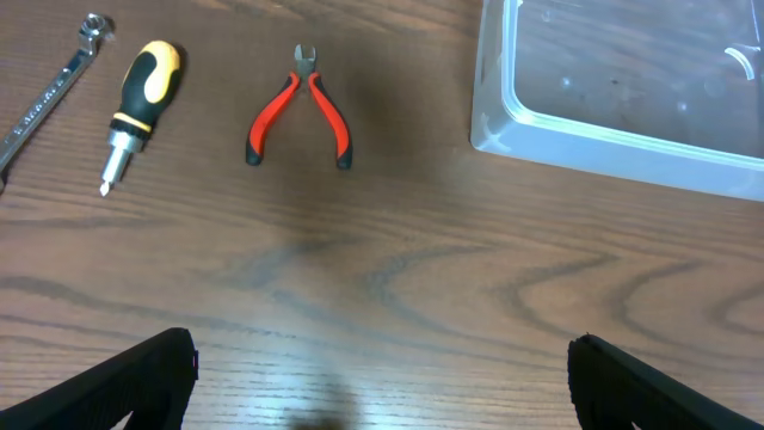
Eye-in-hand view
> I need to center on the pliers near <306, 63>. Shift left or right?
left
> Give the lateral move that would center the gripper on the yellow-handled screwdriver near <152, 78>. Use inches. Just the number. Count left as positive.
6.6
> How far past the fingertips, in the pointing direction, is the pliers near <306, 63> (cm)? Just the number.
27.2
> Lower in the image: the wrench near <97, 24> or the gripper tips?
the gripper tips
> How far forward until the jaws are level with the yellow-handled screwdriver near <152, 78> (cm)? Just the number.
22.0
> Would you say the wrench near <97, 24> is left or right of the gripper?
left
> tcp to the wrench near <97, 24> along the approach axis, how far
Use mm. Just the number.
259
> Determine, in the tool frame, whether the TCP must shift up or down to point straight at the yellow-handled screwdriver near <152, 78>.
up
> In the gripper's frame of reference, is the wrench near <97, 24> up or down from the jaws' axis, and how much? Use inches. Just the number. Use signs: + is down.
-2.9
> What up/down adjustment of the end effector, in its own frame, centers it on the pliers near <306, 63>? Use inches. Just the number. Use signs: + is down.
-1.7
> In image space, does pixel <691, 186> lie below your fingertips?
no
